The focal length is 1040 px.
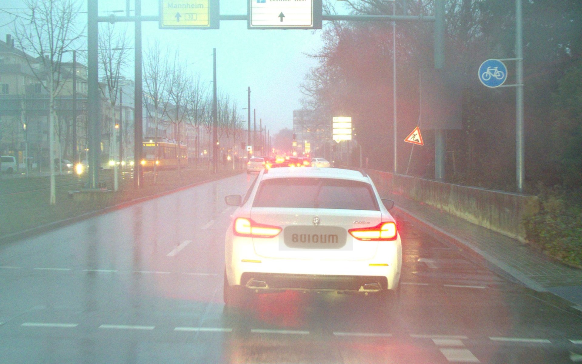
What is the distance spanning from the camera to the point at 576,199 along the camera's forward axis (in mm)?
20251

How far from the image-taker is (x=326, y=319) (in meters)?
9.64

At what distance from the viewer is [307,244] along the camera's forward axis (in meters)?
9.73

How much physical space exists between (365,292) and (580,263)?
6.35 meters

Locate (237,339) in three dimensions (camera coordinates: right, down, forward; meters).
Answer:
(-0.47, 1.47, 9.55)

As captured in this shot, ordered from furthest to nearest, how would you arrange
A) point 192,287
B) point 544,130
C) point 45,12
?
point 45,12, point 544,130, point 192,287

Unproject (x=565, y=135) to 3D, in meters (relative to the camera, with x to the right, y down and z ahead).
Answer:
(4.88, -0.75, 18.35)

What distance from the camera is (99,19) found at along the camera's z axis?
107 feet

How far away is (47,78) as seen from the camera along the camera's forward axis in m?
27.9

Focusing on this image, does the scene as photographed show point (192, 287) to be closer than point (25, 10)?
Yes

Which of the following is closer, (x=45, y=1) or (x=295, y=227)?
(x=295, y=227)

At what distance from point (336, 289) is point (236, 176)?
1407 mm

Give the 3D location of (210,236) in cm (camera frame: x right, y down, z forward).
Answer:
(-73, 54, 971)

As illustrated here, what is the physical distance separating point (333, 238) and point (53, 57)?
791 inches

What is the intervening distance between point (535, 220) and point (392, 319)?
29.5 ft

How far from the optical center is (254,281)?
970 cm

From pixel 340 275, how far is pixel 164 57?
23.9 m

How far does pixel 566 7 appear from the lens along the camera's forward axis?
2293cm

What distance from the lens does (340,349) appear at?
9.60 m

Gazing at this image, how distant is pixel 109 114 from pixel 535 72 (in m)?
14.0

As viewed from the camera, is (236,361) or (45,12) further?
(45,12)

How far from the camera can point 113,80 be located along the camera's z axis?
3250cm

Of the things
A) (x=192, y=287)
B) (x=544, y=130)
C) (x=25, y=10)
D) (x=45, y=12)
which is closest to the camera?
(x=192, y=287)
